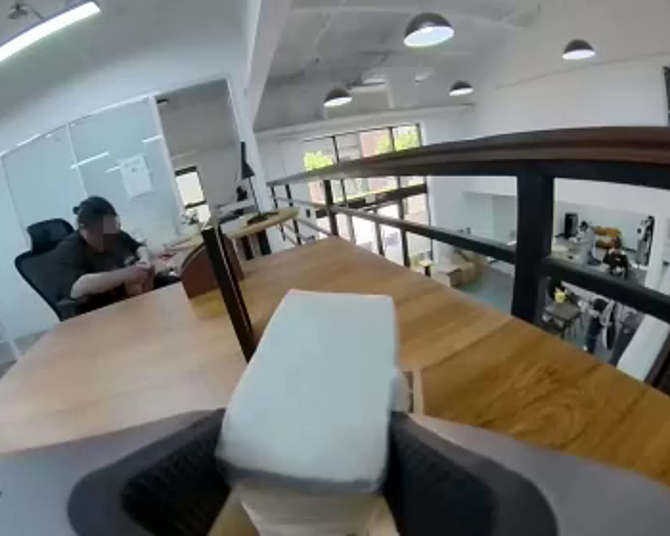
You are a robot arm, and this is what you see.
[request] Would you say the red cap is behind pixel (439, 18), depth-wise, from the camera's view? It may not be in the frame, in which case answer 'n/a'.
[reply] n/a
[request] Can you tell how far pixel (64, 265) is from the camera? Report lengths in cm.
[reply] 114 cm
